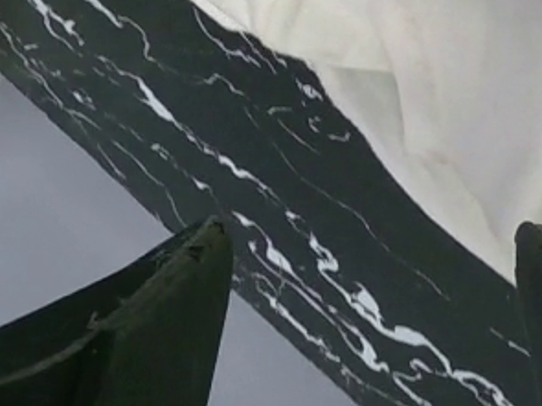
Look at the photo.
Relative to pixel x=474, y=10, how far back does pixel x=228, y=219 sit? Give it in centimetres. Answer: 24.2
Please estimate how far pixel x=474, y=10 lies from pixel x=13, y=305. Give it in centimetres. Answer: 41.5
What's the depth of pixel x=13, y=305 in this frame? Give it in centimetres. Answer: 51.3
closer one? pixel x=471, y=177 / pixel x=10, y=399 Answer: pixel x=10, y=399
